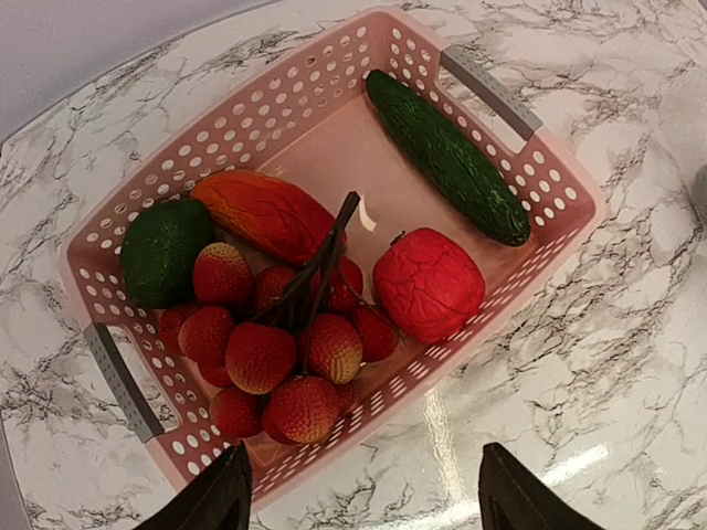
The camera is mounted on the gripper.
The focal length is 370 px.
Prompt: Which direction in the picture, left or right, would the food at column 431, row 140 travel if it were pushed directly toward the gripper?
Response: left

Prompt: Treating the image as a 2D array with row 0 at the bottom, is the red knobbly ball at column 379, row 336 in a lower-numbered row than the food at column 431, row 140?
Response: yes

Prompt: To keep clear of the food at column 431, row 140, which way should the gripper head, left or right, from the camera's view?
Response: left

